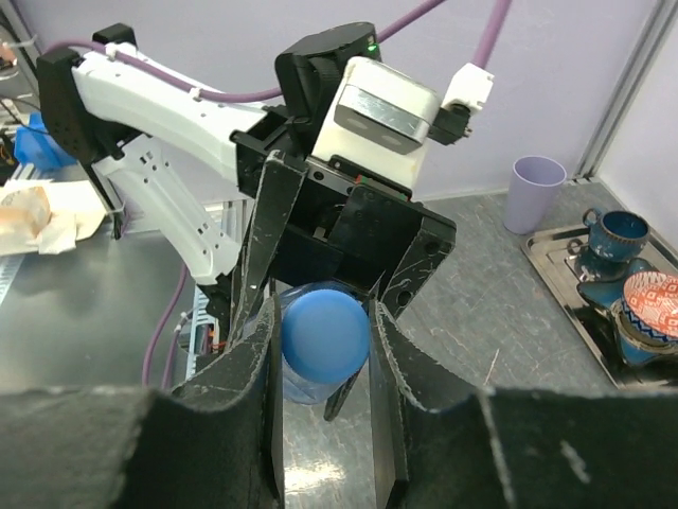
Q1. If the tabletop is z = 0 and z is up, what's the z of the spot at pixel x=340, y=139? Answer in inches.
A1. roughly 17.5 in

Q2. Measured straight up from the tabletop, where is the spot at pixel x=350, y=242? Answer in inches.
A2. roughly 15.3 in

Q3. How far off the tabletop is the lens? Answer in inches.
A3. roughly 22.2 in

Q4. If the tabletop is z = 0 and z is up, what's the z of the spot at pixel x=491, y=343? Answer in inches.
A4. roughly 0.0 in

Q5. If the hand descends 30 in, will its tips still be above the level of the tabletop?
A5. nope

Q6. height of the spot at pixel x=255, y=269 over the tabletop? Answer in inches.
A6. roughly 15.5 in

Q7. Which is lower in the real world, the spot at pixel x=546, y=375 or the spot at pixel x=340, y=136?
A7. the spot at pixel x=546, y=375

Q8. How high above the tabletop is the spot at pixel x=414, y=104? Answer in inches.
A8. roughly 18.7 in

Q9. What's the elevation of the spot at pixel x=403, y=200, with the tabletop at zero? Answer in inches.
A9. roughly 16.5 in

